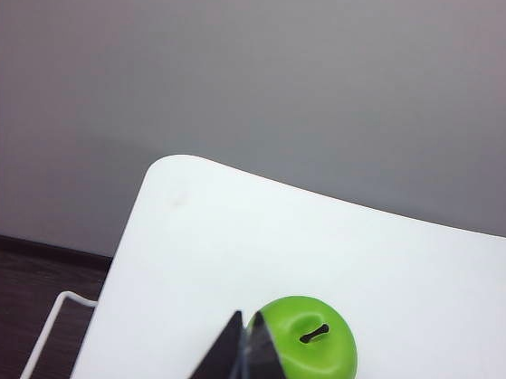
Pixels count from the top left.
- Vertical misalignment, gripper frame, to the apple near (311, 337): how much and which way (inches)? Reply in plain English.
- To bring the jaws onto the apple near (311, 337) vertically in the wrist view, the gripper should travel 5.9 inches down.
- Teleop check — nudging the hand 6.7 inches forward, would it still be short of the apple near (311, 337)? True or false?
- false
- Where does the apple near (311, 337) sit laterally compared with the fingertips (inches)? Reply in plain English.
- The TCP must translate sideways to align with the apple near (311, 337), by 1.0 inches right.
